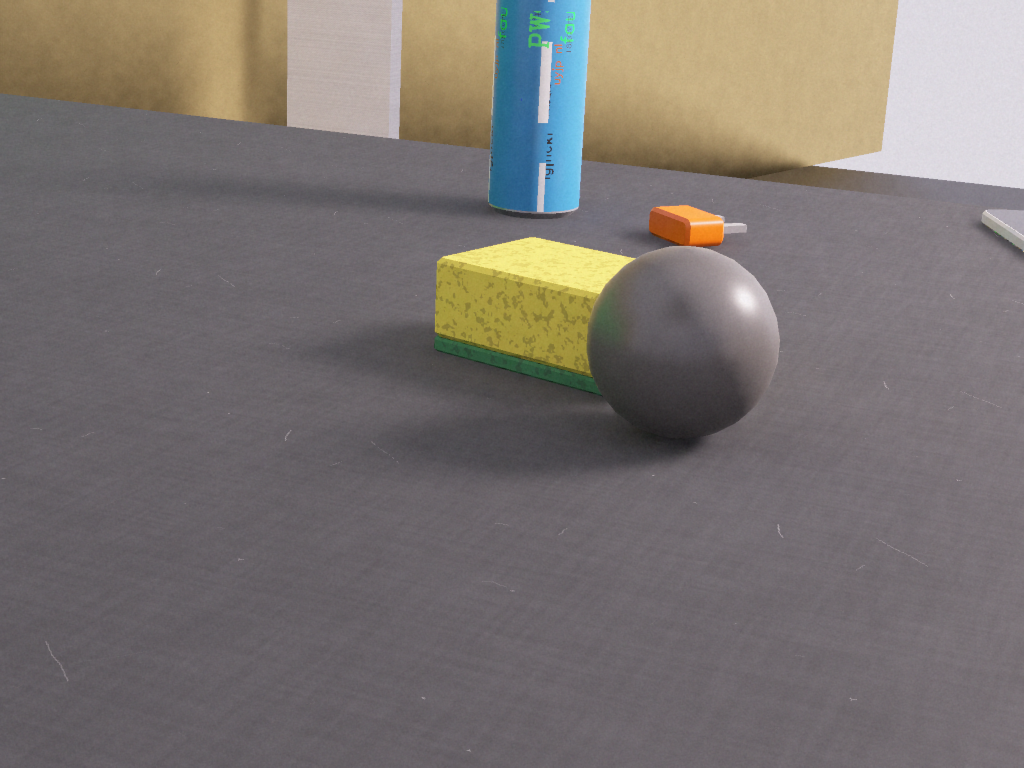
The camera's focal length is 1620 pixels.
The camera depth at the charger at (690, 226) is 0.864 meters.
The segment joining the spot at pixel (234, 149) and the charger at (690, 226) has a length of 0.382 meters.
The distance between the lens and the spot at pixel (856, 394) is 0.629 meters.
In this image, the depth of the spot at pixel (234, 149) is roughly 1.107 meters.
Between the spot at pixel (915, 210) and the ball at (682, 342), the nearer to the camera turns out to be the ball at (682, 342).
The distance from the camera to the spot at pixel (544, 595) is 0.439 meters.
In this image, the depth of the spot at pixel (543, 359) is roughly 0.624 meters.
